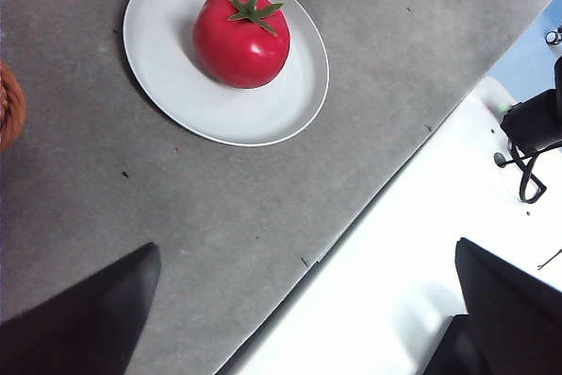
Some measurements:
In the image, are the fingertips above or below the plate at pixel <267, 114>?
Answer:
Below.
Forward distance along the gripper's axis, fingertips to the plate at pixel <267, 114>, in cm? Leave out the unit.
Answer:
27.3
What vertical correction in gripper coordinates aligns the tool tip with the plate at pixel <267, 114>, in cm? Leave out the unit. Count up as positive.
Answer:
-3.7
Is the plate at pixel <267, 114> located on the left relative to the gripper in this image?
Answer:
Yes.
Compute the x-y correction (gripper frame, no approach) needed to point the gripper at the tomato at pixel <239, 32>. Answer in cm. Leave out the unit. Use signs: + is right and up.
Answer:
[-5.4, 3.9]
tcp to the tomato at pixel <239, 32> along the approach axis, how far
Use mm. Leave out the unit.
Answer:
236
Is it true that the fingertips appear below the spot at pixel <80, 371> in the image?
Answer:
No.
